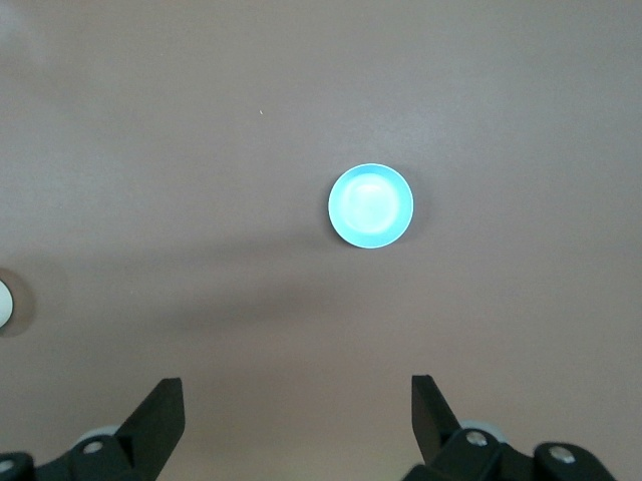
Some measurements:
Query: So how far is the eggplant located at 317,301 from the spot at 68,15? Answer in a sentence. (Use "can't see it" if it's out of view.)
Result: can't see it
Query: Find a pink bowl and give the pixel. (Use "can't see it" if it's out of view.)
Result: can't see it
